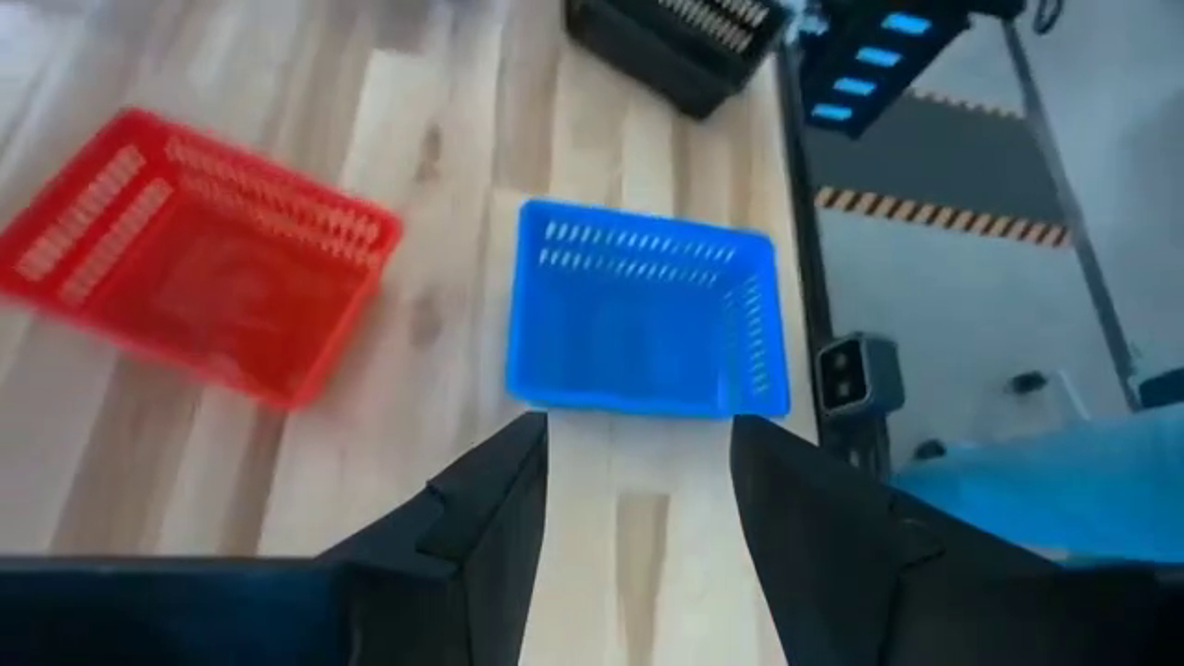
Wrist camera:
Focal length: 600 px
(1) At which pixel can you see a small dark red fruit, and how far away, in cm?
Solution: I can't see the small dark red fruit here.
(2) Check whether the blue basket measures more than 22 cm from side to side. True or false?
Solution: false
